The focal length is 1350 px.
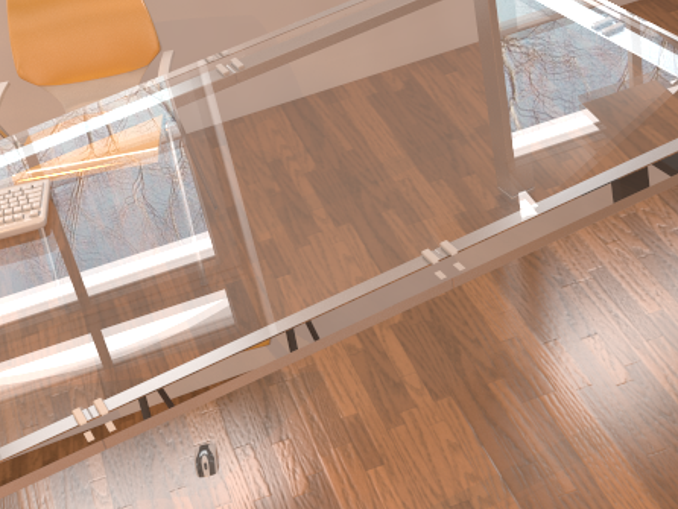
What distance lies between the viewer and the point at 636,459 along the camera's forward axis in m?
2.96

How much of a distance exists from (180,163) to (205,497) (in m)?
0.79

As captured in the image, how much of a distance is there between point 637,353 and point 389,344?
61 cm

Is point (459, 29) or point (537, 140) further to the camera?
point (459, 29)

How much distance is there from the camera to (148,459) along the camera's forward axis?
3.24 metres

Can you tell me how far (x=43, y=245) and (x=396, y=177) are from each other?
0.72 meters

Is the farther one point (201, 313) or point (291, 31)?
point (291, 31)

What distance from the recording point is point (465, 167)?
264 centimetres

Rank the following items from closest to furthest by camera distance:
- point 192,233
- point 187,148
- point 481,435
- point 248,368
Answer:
1. point 248,368
2. point 192,233
3. point 187,148
4. point 481,435

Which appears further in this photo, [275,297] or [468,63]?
[468,63]

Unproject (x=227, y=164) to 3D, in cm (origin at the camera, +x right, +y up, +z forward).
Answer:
(-23, 19, 282)

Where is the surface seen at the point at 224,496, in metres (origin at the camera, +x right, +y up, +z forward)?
(-0.27, -0.56, 3.09)

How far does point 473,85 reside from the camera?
2.90 meters

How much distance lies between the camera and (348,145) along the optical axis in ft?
9.17

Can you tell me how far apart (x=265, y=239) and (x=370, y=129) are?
1.33 feet

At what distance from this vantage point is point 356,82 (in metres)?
3.01

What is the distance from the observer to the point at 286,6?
4.34 m

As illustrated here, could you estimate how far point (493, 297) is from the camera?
3.52 m

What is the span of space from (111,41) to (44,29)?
0.18 m

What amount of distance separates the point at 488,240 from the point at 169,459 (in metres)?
1.16

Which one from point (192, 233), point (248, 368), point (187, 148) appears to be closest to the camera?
point (248, 368)

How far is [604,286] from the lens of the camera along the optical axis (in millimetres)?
3473

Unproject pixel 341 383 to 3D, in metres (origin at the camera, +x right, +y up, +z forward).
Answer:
(0.01, -0.32, 3.34)
